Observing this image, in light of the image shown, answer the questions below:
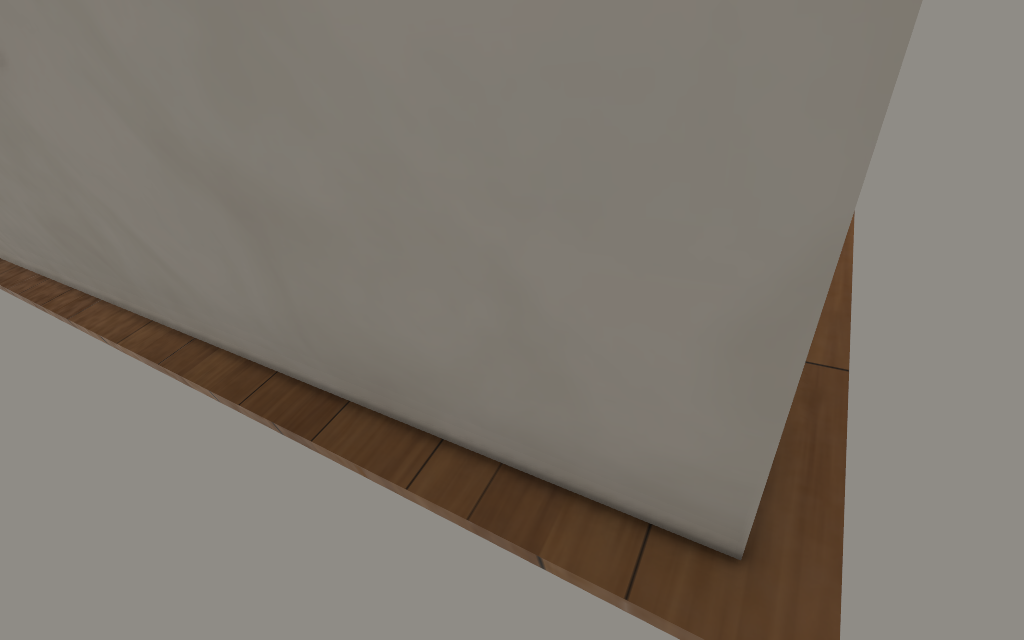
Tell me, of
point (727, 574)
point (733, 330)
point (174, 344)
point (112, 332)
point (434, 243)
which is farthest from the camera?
point (112, 332)

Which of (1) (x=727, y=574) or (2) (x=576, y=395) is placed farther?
(1) (x=727, y=574)

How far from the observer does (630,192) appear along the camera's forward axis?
36.9 cm

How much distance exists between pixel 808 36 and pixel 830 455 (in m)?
0.715

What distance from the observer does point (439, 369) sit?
0.730m

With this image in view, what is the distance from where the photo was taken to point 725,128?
306mm

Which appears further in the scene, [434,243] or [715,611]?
[715,611]

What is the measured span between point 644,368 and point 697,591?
1.221 feet

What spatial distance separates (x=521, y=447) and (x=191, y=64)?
701 mm

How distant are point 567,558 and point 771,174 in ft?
2.015

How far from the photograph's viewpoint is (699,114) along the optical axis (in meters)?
0.308

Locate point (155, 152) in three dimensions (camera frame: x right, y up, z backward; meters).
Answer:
(-0.585, 0.275, -0.736)

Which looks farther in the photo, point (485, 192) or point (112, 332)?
point (112, 332)

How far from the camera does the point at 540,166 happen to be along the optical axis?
1.298 feet

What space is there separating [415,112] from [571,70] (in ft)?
0.543

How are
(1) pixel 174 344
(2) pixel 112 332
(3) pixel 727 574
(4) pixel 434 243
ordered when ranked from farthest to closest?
(2) pixel 112 332
(1) pixel 174 344
(3) pixel 727 574
(4) pixel 434 243

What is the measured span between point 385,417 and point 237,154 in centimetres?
58.5

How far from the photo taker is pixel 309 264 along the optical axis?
0.721 meters

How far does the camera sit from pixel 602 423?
60.0 cm

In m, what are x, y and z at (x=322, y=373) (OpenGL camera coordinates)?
(-0.431, -0.122, -1.020)

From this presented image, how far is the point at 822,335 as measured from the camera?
0.935 metres

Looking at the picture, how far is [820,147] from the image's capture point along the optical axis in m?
0.286

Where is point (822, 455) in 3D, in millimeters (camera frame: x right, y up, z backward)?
(514, -224, -743)
